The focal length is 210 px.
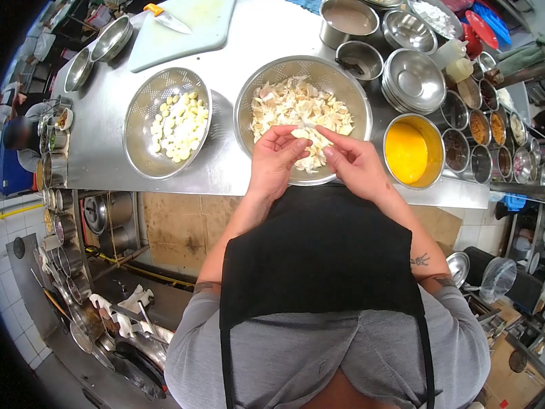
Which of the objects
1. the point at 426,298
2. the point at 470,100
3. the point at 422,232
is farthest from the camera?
the point at 470,100

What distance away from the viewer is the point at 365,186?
0.285 m

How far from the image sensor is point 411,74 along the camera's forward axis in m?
0.369

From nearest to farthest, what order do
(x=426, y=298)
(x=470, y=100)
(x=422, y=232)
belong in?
(x=426, y=298) → (x=422, y=232) → (x=470, y=100)

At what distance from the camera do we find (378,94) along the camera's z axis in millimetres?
454

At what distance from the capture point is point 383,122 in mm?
468

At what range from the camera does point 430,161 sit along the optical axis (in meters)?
0.408

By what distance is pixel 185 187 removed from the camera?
0.557 meters

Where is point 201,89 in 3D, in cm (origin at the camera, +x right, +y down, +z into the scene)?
(-20.3, -30.5, 48.4)

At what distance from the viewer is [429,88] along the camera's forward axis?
35.8 cm

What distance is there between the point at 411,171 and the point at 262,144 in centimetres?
37.6

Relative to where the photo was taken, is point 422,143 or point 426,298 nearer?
point 426,298

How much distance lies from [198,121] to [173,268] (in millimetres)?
1326

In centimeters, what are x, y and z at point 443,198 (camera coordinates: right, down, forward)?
(52.6, -1.8, 49.2)

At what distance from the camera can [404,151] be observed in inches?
17.15

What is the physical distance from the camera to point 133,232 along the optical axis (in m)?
1.296

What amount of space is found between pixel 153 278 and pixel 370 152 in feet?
5.177

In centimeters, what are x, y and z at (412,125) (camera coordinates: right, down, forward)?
(34.5, -20.1, 41.3)

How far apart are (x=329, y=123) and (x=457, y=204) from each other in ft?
1.651

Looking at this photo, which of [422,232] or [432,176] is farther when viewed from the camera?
[432,176]

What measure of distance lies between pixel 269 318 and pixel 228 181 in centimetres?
39.8

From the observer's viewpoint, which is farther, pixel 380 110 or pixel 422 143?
pixel 380 110

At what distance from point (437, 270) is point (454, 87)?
494 millimetres
